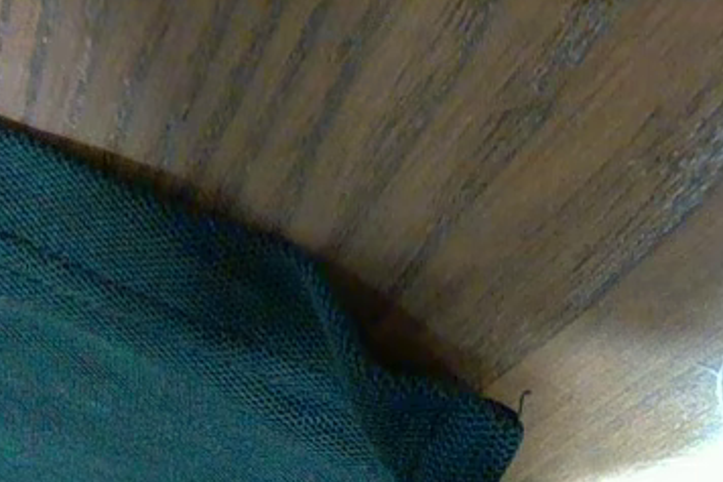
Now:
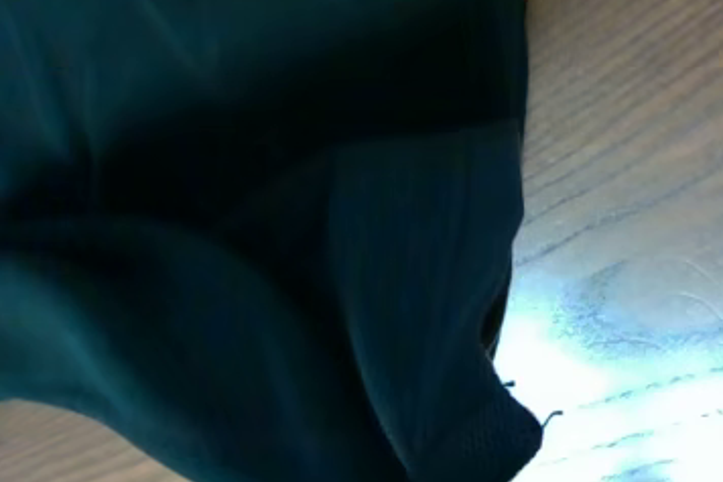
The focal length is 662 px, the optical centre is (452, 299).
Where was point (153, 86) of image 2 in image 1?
out of view
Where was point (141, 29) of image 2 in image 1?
out of view
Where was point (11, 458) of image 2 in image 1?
out of view
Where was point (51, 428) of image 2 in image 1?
out of view
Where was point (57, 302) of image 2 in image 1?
out of view
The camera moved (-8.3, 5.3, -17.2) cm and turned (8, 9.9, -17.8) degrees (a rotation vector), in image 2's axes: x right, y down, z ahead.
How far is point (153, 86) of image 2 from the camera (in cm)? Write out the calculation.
In image 1: out of view, so can't triangulate
Depth ≈ 27.9 cm
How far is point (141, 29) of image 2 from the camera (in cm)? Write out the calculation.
In image 1: out of view, so can't triangulate
Depth ≈ 27.1 cm
